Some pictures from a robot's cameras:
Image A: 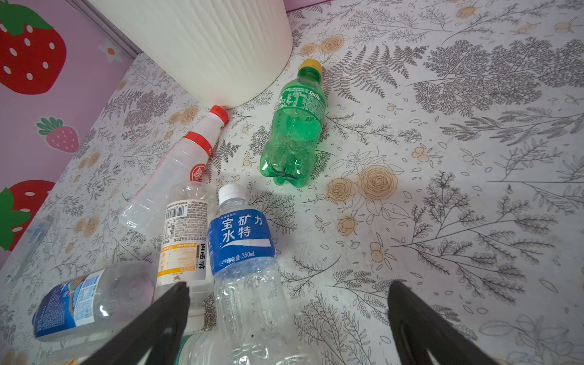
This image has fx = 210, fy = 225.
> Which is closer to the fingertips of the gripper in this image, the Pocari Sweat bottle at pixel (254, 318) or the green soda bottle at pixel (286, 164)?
The Pocari Sweat bottle
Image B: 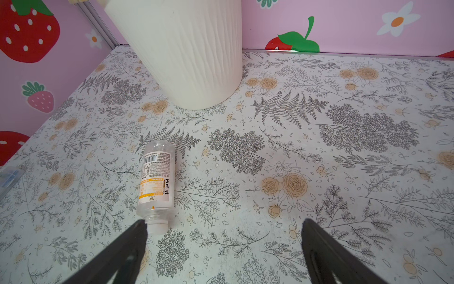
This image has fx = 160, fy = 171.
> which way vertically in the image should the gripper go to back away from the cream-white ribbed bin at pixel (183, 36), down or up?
Down
